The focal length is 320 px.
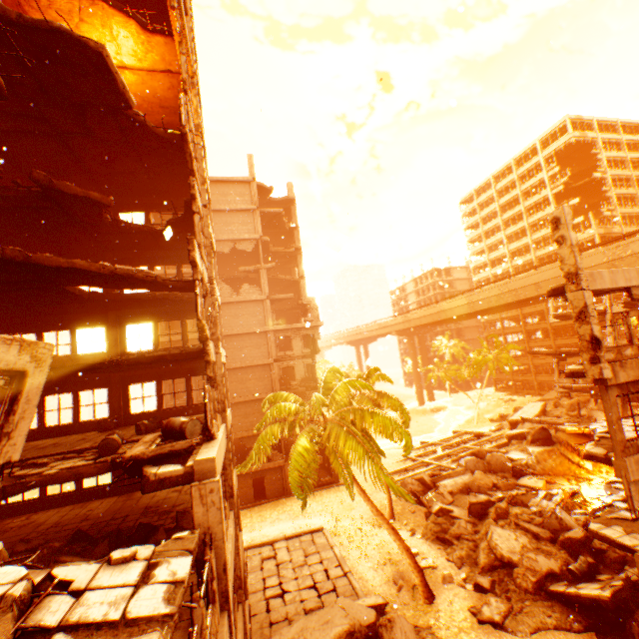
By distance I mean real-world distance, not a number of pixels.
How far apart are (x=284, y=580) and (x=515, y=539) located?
12.0 m

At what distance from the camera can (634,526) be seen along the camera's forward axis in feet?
38.1

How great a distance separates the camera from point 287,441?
36000 millimetres

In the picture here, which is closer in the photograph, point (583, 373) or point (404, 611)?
point (583, 373)

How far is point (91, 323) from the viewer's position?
1570cm

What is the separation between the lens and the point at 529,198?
2159 inches

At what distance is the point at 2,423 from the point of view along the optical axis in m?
4.41

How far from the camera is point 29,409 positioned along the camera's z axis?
4707mm

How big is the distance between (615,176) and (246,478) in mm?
65370

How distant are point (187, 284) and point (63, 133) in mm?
7607

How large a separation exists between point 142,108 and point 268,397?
15712mm

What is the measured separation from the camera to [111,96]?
1030cm

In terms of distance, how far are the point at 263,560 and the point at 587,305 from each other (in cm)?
2098

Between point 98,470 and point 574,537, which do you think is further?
point 574,537

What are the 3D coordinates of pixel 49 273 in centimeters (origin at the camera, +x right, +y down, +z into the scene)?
(-834, -143, 987)

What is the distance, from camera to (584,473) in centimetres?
2316

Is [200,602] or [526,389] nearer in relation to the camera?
[200,602]

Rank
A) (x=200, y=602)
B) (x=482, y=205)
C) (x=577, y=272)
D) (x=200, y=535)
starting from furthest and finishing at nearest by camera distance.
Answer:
(x=482, y=205) → (x=577, y=272) → (x=200, y=535) → (x=200, y=602)

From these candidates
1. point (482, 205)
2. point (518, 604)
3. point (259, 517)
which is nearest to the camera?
point (518, 604)

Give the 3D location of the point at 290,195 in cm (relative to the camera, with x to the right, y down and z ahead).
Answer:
(-359, -1514, 3891)

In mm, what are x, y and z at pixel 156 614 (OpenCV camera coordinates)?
(-1728, 3124, 3383)

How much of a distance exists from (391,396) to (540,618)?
13.4 metres

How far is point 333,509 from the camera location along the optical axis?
25.7m
